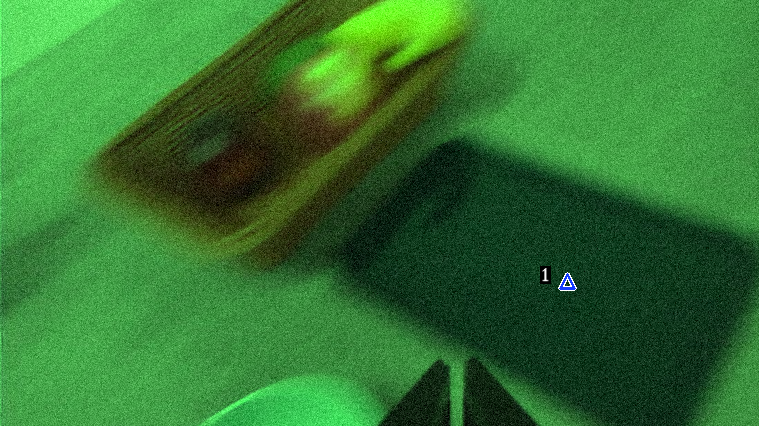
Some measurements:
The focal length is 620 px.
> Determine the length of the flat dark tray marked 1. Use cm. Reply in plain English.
That's around 26.3 cm.
